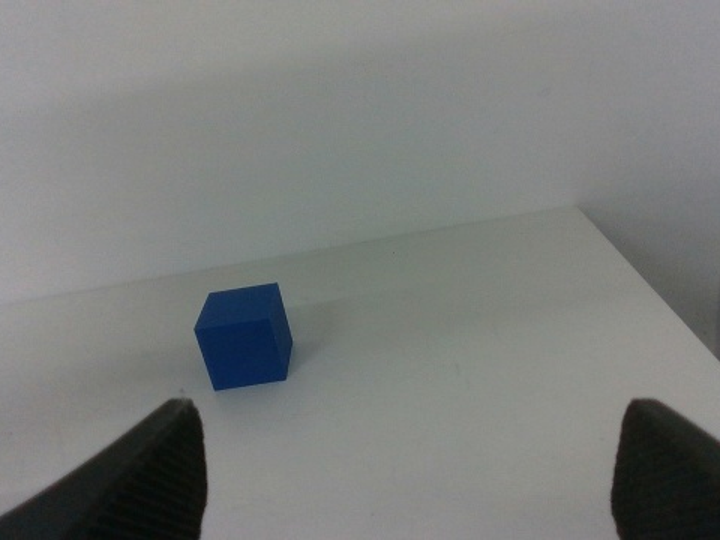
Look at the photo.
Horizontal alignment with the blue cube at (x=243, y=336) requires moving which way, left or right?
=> left
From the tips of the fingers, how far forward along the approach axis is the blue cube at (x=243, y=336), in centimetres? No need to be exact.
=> approximately 30 centimetres
